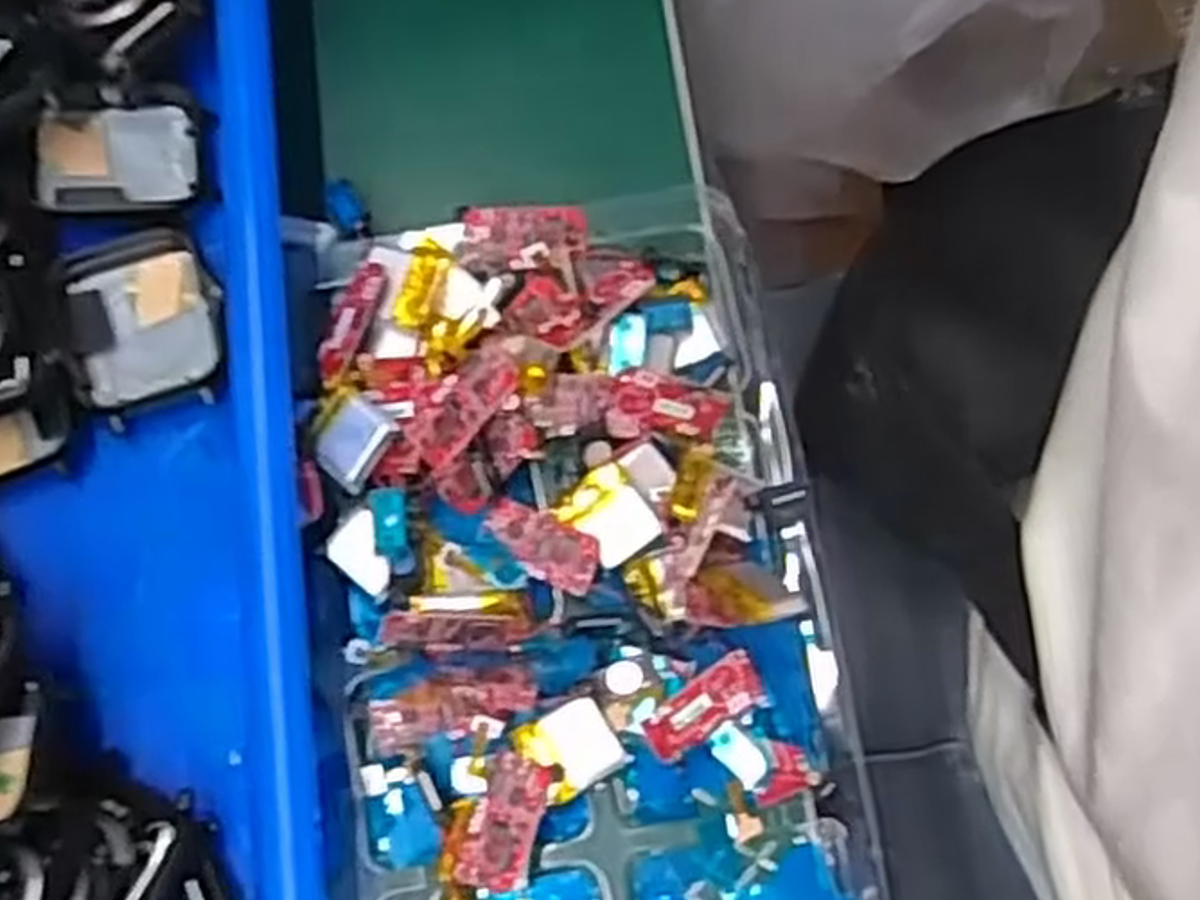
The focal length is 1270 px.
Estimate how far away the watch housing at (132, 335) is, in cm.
29.8
